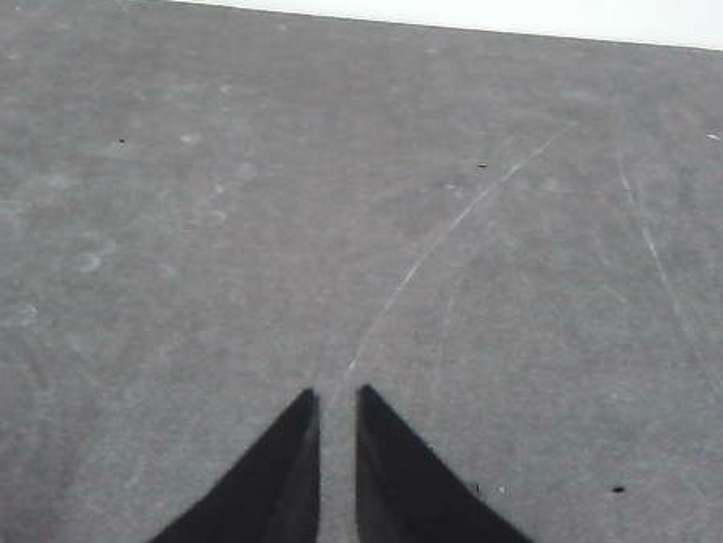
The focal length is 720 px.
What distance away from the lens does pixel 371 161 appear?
17.77 inches

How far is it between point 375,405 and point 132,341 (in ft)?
0.674

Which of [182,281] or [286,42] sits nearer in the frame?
[182,281]

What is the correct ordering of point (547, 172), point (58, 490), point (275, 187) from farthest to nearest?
point (547, 172), point (275, 187), point (58, 490)

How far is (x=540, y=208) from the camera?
1.415ft

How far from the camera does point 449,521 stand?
8.2 centimetres

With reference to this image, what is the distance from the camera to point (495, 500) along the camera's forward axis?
0.259 metres

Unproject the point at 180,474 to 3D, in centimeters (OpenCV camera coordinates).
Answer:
(-6.1, 6.9, 24.8)

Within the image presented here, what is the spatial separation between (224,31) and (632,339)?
16.99 inches

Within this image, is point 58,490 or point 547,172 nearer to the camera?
point 58,490

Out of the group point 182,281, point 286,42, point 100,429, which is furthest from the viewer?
point 286,42

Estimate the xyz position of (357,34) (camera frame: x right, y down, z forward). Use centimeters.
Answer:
(-0.4, -21.5, 64.8)

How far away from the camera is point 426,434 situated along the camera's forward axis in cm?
27.8

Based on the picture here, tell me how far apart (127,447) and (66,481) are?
2.2 cm

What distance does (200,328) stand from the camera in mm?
308

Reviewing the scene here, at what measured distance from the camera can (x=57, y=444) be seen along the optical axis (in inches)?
9.85

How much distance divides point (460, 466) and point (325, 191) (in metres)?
0.195

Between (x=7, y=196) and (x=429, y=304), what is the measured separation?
0.223m

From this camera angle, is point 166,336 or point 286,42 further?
point 286,42

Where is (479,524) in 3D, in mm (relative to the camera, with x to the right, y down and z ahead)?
(13, 28, 81)

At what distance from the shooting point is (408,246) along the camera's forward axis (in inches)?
14.90

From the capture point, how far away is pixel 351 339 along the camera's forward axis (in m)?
0.314

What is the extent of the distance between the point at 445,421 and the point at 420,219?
147 mm
